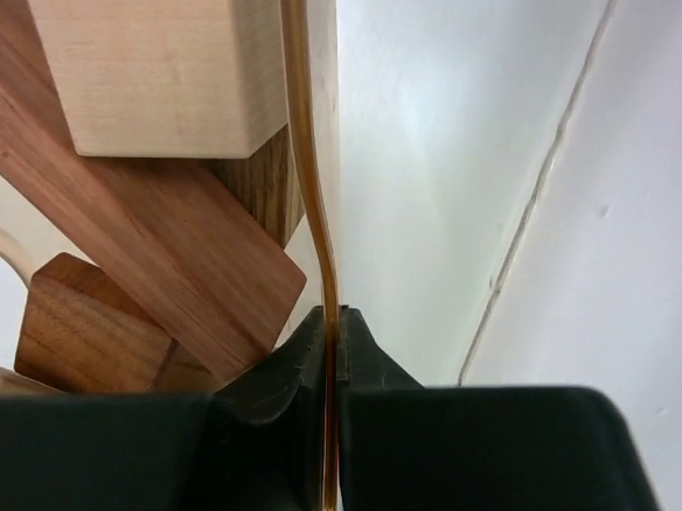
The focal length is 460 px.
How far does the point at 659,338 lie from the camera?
11.53 inches

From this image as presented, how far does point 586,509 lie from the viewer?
29 millimetres

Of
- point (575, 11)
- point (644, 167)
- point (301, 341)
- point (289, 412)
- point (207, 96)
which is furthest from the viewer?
point (644, 167)

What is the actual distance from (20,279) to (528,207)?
0.268 meters

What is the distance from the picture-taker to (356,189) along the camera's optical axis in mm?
241

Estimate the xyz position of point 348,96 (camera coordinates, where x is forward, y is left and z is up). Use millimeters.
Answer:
(228, -4, 79)

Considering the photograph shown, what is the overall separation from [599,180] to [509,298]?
8.6 cm

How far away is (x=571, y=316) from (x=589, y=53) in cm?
15.2

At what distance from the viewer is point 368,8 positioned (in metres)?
0.220

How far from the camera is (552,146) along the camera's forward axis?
0.251m

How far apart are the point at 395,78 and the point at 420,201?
0.064m

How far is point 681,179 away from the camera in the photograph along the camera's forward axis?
267mm

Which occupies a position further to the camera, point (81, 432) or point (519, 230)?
point (519, 230)

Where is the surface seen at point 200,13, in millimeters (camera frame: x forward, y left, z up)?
(79, 24, 41)

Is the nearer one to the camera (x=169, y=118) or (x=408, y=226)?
(x=169, y=118)

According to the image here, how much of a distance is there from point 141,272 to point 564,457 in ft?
0.311

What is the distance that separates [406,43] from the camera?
0.742ft

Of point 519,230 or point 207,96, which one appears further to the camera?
point 519,230

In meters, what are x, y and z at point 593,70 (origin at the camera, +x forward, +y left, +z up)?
(0.243, -0.138, 0.101)

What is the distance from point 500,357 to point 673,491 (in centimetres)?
19.9

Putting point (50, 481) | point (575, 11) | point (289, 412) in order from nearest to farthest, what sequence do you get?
point (50, 481) → point (289, 412) → point (575, 11)

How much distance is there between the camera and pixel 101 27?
0.081 m

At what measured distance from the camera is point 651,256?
0.908 feet
